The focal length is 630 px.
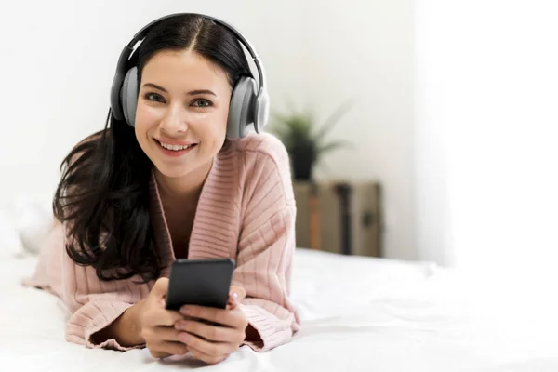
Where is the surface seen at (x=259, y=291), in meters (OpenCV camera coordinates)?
(-0.03, 0.18, 1.06)

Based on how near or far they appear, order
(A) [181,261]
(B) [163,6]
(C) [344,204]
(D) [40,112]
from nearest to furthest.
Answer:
(A) [181,261], (B) [163,6], (D) [40,112], (C) [344,204]

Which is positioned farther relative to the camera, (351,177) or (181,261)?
(351,177)

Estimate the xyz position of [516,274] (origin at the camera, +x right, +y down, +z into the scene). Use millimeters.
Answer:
(682, 255, 1802)

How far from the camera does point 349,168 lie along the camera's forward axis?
2.81 meters

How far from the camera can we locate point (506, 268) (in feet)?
6.19

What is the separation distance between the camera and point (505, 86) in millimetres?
1880

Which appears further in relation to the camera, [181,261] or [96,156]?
[96,156]

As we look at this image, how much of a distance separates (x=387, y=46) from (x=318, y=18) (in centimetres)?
44

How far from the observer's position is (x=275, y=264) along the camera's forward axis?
1.08m

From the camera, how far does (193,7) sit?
149 cm

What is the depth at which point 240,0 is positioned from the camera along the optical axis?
7.80ft

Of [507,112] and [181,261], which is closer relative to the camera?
[181,261]

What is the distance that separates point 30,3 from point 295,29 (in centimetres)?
149

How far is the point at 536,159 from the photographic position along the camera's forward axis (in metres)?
1.80

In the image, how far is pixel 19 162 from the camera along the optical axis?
178cm

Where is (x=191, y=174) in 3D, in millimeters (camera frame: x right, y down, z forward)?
(-157, -21, 1125)

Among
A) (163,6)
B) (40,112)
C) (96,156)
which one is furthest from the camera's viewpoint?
(40,112)

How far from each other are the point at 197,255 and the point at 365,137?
171cm

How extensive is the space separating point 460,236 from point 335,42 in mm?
1184

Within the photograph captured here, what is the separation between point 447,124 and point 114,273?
1424 mm

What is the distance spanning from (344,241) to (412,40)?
0.83 meters

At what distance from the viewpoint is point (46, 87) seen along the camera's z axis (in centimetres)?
175
